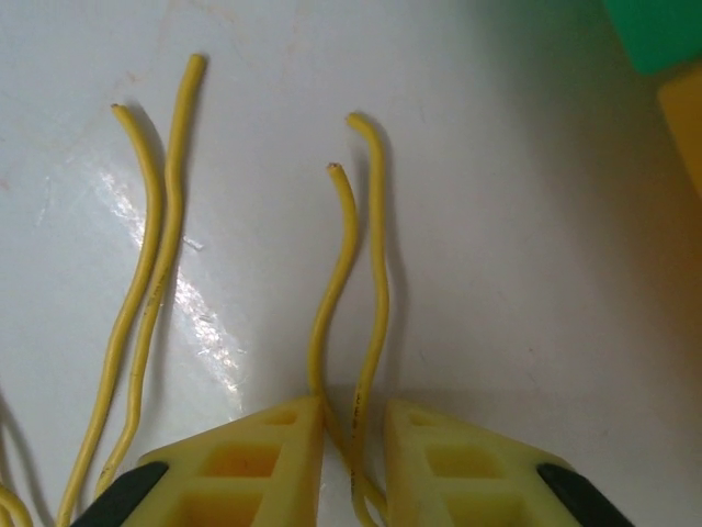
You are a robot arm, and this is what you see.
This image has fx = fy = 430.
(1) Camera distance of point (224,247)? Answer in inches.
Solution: 3.6 inches
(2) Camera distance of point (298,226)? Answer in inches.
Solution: 3.5 inches
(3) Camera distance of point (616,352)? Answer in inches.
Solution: 3.6 inches
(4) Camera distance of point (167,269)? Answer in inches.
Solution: 3.5 inches
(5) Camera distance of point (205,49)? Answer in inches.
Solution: 3.3 inches
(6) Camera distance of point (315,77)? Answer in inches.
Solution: 3.4 inches
